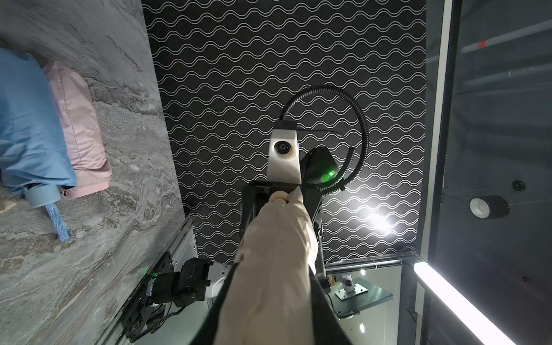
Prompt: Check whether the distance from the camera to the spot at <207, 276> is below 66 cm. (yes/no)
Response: yes

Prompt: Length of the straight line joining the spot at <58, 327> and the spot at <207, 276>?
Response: roughly 25.3 cm

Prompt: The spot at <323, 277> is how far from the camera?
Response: roughly 36.5 cm

